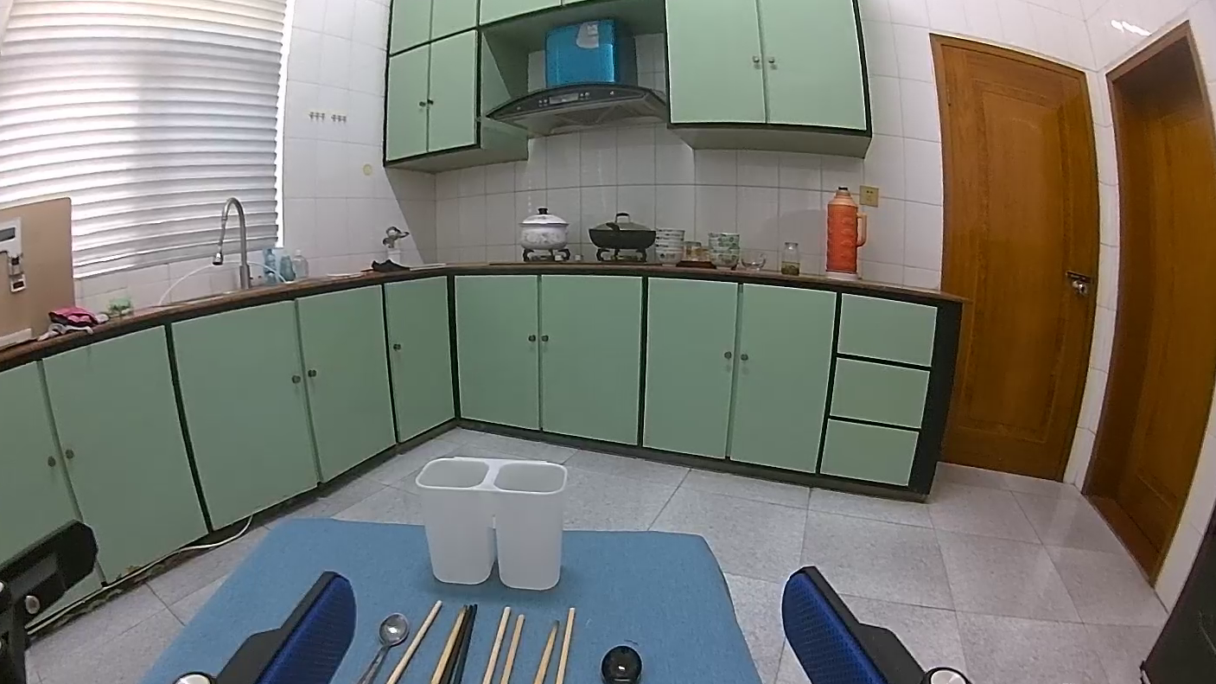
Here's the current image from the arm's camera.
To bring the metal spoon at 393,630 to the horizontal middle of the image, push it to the right.
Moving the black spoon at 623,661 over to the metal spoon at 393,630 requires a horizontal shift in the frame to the left.
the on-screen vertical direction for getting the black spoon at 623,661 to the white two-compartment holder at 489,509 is up
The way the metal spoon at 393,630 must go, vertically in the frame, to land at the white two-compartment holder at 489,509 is up.
